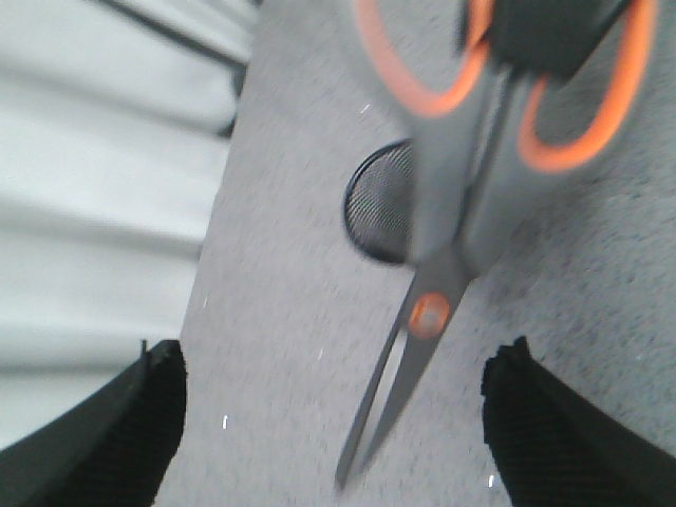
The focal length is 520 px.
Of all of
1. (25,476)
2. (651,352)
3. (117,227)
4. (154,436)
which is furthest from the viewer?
(117,227)

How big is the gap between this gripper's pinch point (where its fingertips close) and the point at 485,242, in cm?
7.8

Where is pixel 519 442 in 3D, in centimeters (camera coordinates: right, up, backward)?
(3.3, -3.9, -9.7)

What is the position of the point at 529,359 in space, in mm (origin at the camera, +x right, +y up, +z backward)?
(38, -25, -103)

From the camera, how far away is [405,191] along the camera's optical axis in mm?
365

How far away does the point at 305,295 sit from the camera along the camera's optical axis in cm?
48.8

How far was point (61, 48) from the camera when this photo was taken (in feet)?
1.60

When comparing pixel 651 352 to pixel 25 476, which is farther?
pixel 651 352

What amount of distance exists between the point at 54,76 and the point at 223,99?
0.20m

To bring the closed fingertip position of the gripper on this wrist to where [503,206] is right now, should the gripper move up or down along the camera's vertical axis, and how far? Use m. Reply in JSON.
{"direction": "up", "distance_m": 0.041}

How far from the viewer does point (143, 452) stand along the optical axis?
0.09m

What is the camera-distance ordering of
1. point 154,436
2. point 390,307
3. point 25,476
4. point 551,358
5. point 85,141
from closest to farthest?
point 25,476 < point 154,436 < point 551,358 < point 390,307 < point 85,141

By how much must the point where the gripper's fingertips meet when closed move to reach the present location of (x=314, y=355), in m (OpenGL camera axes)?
(-0.022, -0.077, -0.348)

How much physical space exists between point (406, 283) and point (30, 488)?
0.38 m

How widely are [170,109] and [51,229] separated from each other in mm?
189

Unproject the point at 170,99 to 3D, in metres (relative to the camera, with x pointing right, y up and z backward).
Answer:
(-0.189, 0.149, -0.588)

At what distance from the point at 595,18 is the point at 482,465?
12.39 inches

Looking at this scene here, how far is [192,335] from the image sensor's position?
22.07 inches

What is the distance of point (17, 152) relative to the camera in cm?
43.1

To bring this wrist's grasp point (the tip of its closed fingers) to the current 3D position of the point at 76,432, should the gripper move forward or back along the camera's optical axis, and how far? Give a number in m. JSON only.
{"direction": "back", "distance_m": 0.041}

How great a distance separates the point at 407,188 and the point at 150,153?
28.6 centimetres

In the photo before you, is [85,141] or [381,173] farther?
[85,141]

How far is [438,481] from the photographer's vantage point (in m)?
0.38

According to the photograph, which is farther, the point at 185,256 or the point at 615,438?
the point at 185,256

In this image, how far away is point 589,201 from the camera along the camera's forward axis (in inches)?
14.47

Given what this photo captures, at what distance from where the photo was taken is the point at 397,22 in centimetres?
51.4

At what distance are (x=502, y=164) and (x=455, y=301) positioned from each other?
53mm
